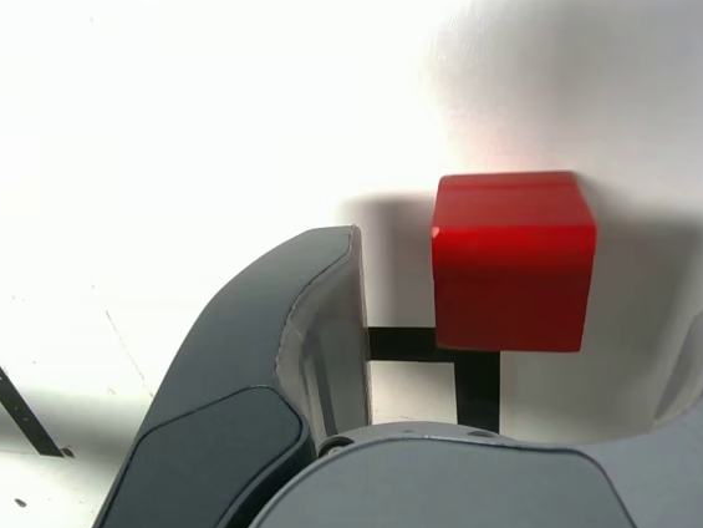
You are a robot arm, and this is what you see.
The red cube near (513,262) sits 12.4 cm from the camera.
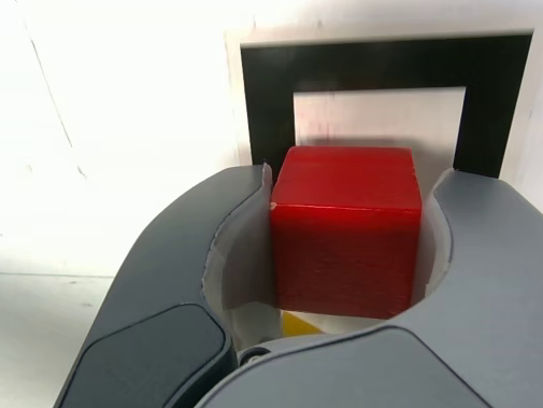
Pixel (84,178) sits 18.6 cm from the camera.
